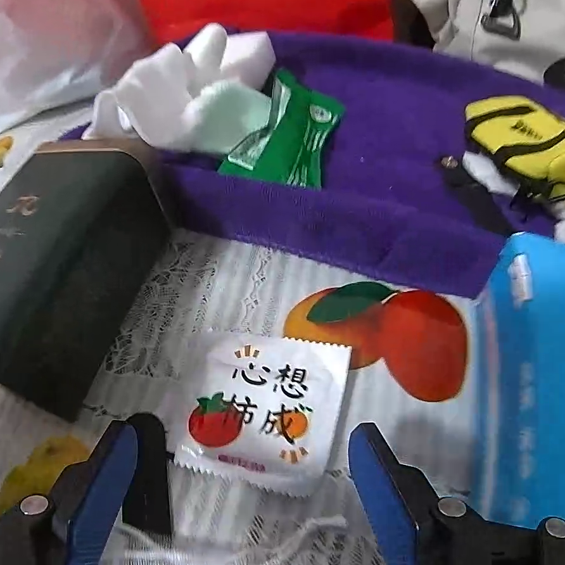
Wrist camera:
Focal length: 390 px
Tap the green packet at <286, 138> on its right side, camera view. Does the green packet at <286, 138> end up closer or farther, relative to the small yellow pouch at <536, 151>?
farther
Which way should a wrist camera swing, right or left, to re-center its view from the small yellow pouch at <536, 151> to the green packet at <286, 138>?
left
